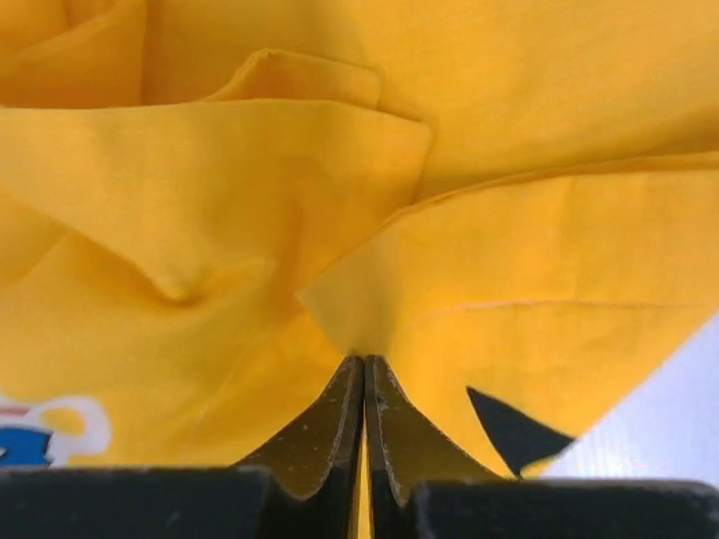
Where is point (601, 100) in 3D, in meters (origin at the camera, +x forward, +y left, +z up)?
(0.163, -0.074, 0.052)

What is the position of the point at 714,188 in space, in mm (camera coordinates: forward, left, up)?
(156, -105, 24)

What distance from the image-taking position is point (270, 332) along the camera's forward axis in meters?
0.181

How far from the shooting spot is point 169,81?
0.172 metres

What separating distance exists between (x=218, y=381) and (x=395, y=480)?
0.125 meters

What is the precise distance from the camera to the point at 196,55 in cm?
16.8

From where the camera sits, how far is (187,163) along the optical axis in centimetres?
13.0

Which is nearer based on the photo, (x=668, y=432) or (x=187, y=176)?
(x=187, y=176)

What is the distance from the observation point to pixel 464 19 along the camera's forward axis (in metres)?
0.158

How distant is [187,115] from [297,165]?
3.9 cm

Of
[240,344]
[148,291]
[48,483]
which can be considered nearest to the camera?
[48,483]

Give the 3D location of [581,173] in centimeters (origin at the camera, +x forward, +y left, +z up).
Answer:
(16.8, -7.0, 3.0)

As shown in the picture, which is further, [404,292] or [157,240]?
[404,292]

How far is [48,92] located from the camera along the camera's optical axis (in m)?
0.151

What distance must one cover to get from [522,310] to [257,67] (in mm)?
115

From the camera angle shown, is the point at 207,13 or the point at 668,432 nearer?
the point at 207,13

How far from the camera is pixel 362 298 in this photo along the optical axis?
178mm

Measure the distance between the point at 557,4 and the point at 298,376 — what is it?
142 mm

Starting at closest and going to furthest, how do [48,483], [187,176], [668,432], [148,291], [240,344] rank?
1. [48,483]
2. [187,176]
3. [148,291]
4. [240,344]
5. [668,432]

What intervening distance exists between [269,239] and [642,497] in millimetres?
135

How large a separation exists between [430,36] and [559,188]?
61mm

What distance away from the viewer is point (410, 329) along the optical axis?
187 mm

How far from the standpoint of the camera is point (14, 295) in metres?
0.158
